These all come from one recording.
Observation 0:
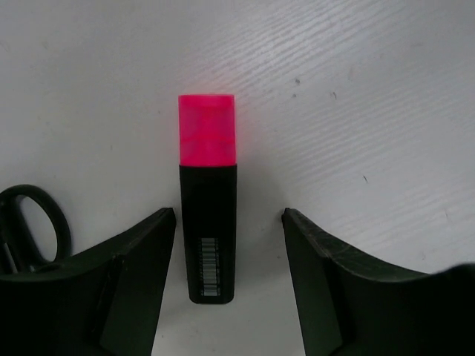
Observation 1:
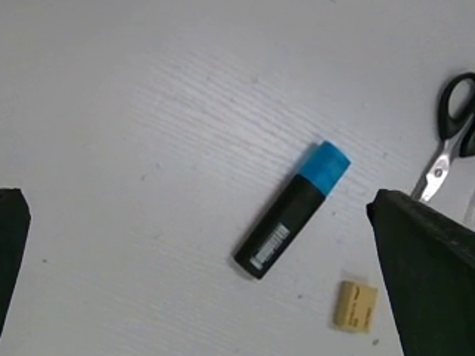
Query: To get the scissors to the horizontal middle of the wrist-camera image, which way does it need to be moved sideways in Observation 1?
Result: Left.
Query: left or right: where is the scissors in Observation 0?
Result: Left.
